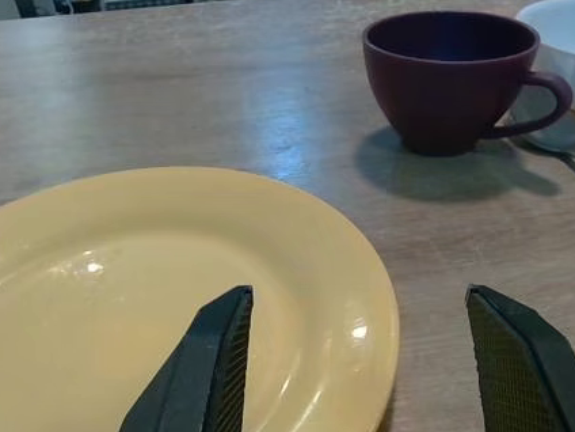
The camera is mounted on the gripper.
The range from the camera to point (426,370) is 194 mm.
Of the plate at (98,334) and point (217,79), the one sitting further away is point (217,79).
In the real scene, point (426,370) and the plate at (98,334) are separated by 125 mm, point to point.
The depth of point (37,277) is 238 mm.
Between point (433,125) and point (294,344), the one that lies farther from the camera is point (433,125).
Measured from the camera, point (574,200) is 274 mm away.
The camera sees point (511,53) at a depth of 313 mm.
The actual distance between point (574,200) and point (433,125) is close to 81 mm.
